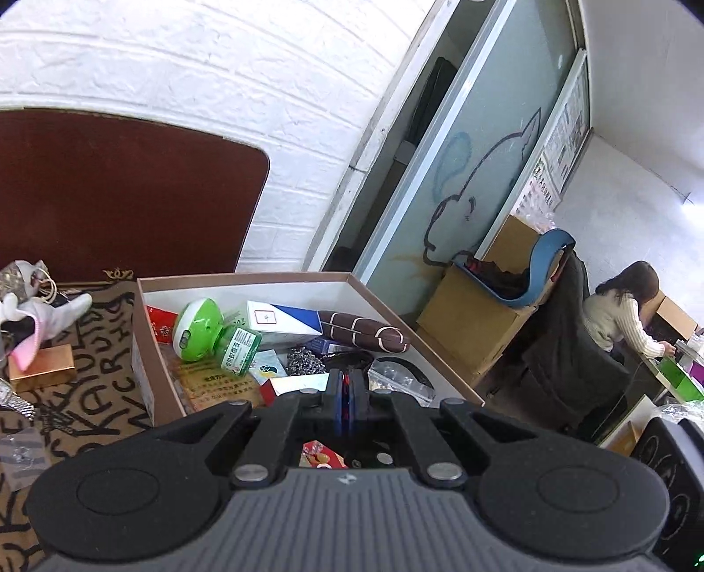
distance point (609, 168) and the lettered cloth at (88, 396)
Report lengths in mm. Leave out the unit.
2730
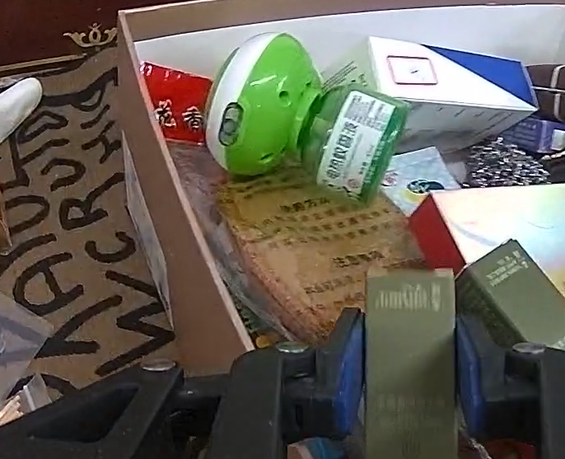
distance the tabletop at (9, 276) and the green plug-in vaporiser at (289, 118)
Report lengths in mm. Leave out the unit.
168
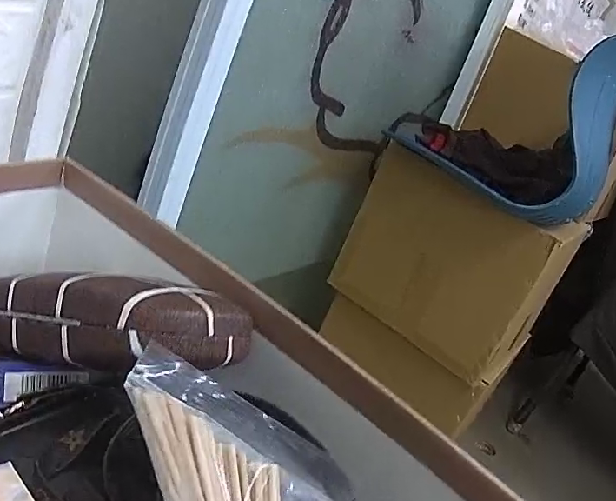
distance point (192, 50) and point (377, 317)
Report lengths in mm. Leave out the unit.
603
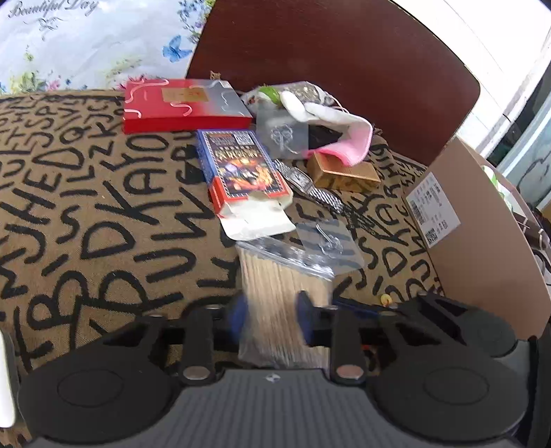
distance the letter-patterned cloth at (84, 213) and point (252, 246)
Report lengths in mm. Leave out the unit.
131
